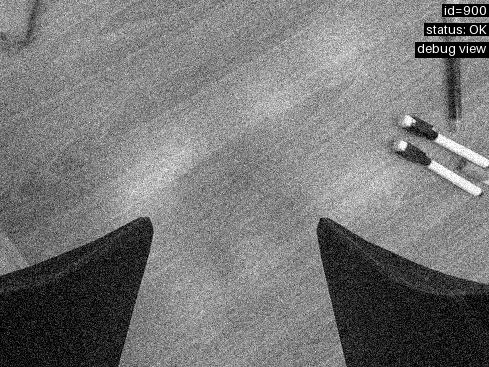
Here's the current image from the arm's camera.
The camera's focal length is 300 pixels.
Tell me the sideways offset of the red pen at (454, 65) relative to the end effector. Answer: I'd say 21.1 centimeters to the right.
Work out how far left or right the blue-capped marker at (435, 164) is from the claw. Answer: Roughly 19.6 centimeters to the right for the blue-capped marker at (435, 164).
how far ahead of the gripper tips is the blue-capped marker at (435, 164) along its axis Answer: 12.6 centimeters along the approach axis.
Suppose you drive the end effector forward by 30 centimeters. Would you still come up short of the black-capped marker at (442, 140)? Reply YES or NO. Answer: NO
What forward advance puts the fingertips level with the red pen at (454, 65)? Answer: Around 19.8 centimeters to go.
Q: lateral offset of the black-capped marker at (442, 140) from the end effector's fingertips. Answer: Approximately 20.1 centimeters to the right.
